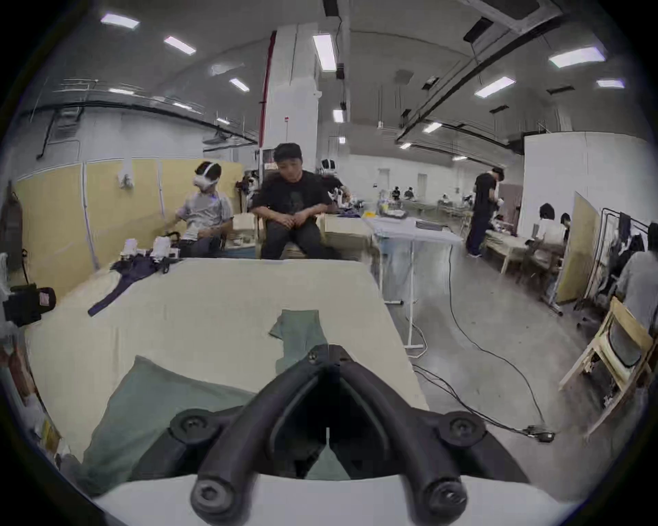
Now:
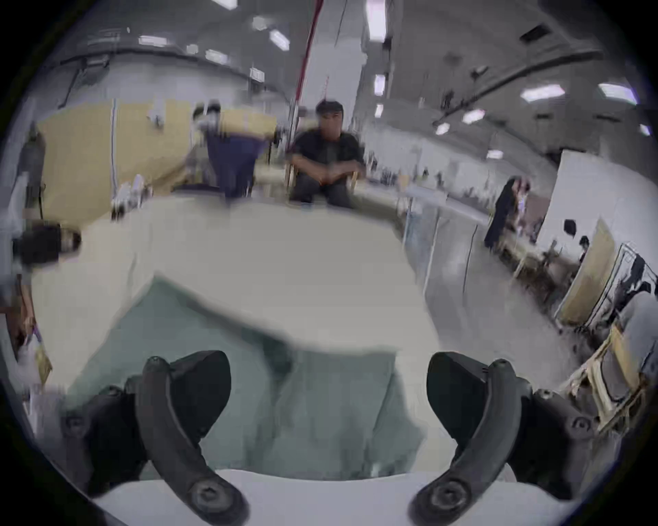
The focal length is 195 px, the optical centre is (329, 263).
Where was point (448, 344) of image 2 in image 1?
[446, 366]
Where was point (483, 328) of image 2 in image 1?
[480, 336]
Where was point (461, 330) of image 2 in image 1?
[458, 344]
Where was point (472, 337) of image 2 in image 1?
[469, 348]
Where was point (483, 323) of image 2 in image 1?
[478, 330]
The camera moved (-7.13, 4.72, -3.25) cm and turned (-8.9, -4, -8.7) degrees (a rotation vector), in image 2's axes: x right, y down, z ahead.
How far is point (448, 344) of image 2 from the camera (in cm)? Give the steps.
Same point in image 1: (446, 366)
Lens distortion: too large to triangulate
Depth ≈ 114.4 cm
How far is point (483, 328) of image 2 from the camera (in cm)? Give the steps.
Same point in image 1: (480, 336)
Lens distortion: too large to triangulate
Depth ≈ 131.6 cm
